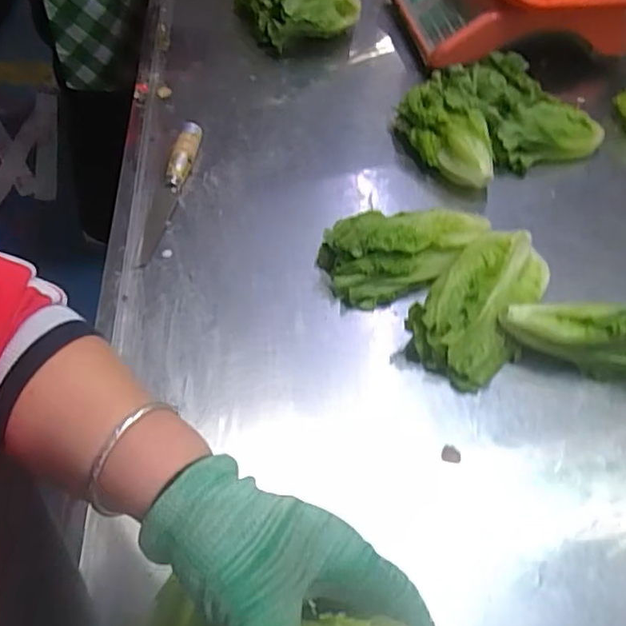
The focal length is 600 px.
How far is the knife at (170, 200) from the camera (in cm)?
65.9
